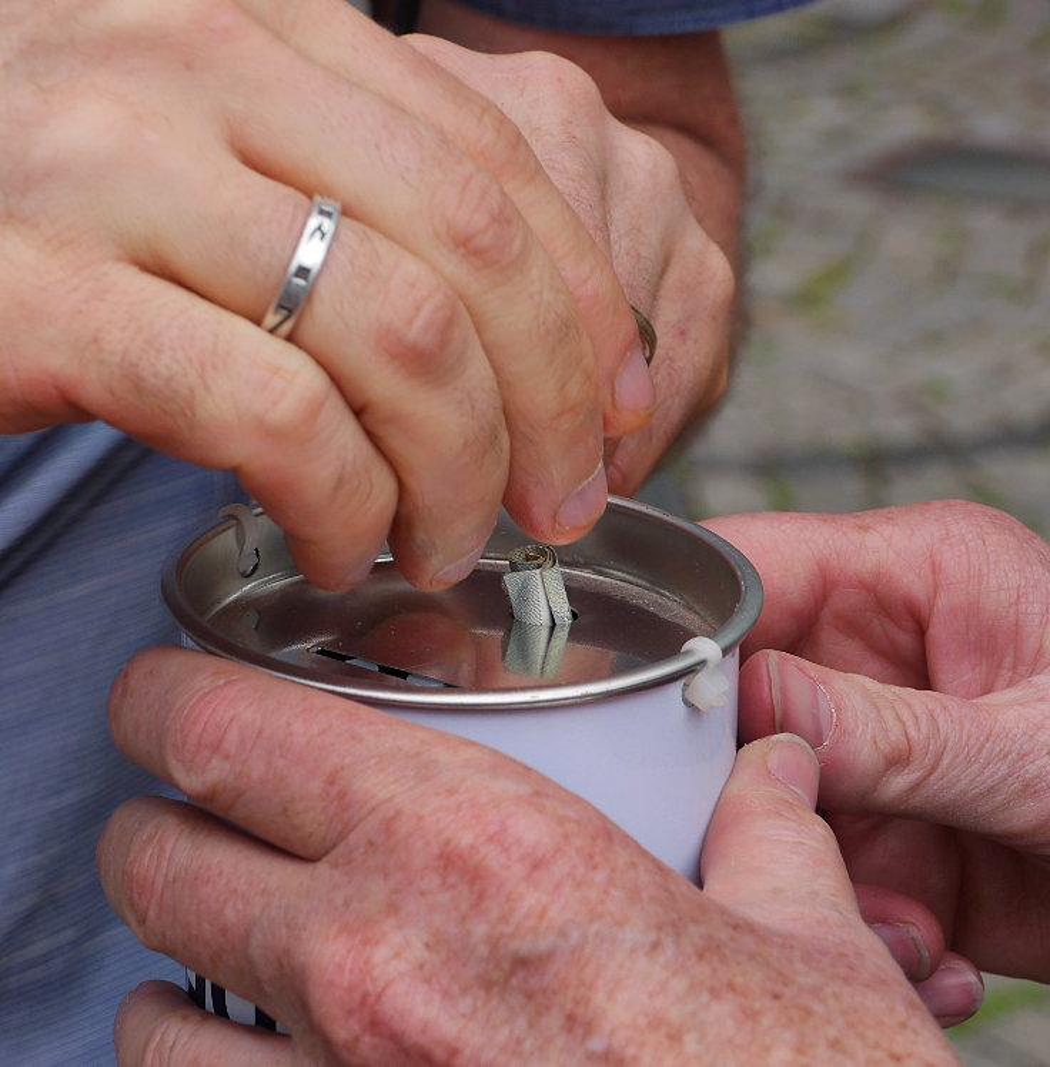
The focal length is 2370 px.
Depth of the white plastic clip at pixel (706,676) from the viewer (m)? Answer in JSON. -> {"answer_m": 0.372}
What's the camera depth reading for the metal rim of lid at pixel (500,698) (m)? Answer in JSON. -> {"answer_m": 0.357}
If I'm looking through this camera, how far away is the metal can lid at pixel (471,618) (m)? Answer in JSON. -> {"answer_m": 0.422}
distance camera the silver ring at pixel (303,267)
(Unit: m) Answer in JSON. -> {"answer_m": 0.358}
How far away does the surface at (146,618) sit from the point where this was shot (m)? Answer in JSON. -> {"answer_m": 0.498}
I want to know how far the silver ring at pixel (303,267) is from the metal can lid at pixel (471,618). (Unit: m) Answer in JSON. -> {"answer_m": 0.088}
